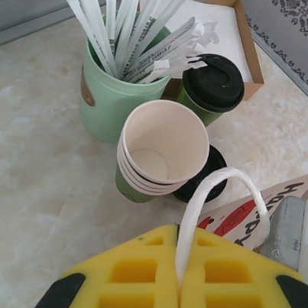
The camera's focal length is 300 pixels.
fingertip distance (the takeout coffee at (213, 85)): 0.314 meters
